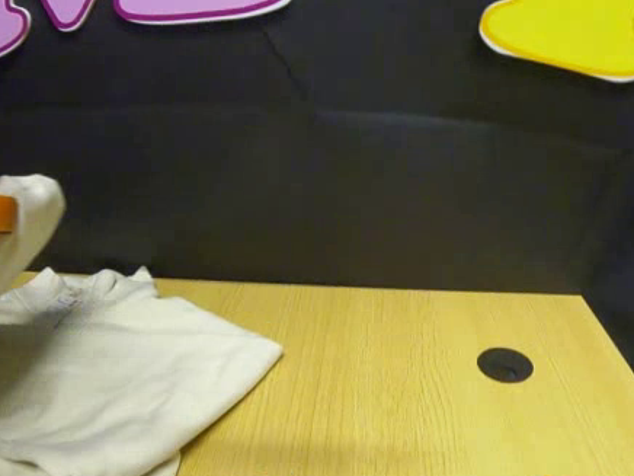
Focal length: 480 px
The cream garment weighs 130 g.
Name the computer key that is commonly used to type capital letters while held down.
The Shift key
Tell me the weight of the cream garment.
130 g
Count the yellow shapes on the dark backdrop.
One
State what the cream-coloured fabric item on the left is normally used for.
It looks like a garment, which is normally worn on the body as clothing.
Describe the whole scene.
A cream-coloured garment lies on the left of a light wood-grain surface, with a black round spot on the right. Behind it is a dark backdrop with purple and yellow shapes along the top. Something whitish with an orange part pokes in at the left edge.
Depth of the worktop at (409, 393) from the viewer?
Somewhere near 37.7 centimetres.
